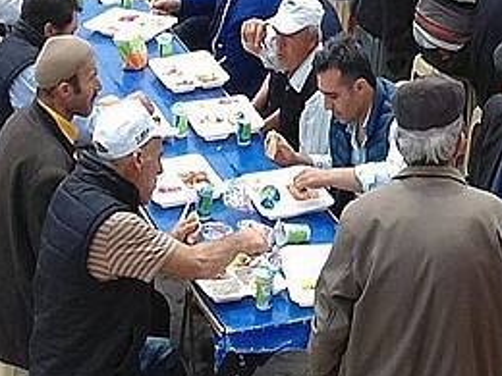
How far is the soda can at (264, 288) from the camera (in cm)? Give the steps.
Endpoints: (263, 266), (262, 310)
Real size ≈ 16.9 cm
Size in the image = √((263 − 262)² + (310 − 266)²) = 44 px
Focal length ≈ 1550 px
Depth = focal length × real size ÷ size in the image = 1550 × 16.9 ÷ 44 = 595.3 cm
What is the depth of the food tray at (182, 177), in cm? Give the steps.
Endpoints: (156, 182), (223, 181)
Real size ≈ 28.9 cm
Size in the image = √((223 − 156)² + (182 − 181)²) = 67 px
Depth = focal length × real size ÷ size in the image = 1550 × 28.9 ÷ 67 = 668.6 cm
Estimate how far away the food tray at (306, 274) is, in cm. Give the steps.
Endpoints: (304, 244), (304, 307)
Real size ≈ 24.9 cm
Size in the image = 307 − 244 = 63 px
Depth = focal length × real size ÷ size in the image = 1550 × 24.9 ÷ 63 = 612.6 cm
